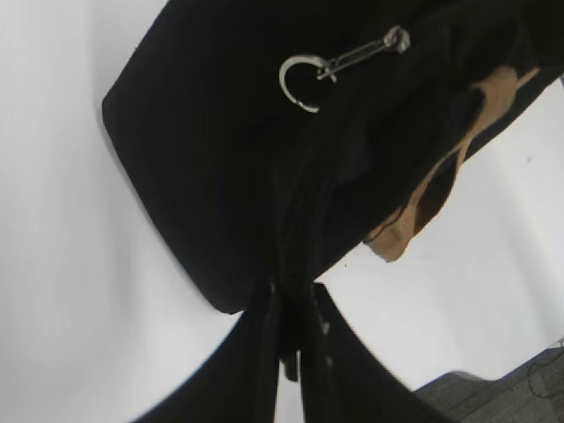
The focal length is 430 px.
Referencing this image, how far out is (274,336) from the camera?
0.09m

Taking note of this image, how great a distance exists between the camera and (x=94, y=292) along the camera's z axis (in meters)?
0.23

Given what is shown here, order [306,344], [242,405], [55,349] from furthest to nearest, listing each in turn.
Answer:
[55,349], [306,344], [242,405]

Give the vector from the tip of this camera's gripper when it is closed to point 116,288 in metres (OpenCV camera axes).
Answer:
(-0.093, 0.016, 0.116)

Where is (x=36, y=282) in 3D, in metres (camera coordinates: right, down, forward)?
(-0.122, 0.041, 0.215)

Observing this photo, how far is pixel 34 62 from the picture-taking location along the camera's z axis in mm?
247

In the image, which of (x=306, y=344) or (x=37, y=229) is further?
(x=37, y=229)

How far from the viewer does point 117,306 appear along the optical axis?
0.23m

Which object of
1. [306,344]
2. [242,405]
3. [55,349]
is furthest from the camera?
[55,349]

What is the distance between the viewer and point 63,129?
246 mm

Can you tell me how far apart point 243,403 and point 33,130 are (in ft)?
0.74

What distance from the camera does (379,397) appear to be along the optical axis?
0.07m

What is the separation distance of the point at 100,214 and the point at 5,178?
48mm

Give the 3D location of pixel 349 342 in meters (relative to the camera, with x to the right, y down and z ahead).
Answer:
(0.013, 0.028, 0.087)

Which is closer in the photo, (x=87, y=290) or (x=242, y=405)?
(x=242, y=405)

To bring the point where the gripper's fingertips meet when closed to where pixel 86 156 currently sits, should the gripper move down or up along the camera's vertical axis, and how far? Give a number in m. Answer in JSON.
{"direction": "up", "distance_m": 0.057}

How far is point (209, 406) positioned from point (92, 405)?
0.18m

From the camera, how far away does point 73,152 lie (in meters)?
0.24

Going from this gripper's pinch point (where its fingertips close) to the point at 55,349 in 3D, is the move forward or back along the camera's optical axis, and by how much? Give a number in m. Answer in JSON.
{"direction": "forward", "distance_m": 0.092}

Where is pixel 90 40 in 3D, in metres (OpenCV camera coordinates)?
(-0.119, -0.098, 0.268)

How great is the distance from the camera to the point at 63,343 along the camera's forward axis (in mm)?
215

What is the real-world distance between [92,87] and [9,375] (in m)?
0.16

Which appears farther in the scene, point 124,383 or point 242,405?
point 124,383

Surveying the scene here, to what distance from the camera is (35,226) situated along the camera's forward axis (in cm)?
22.3

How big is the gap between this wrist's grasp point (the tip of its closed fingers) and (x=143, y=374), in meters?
0.14

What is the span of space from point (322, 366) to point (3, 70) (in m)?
0.25
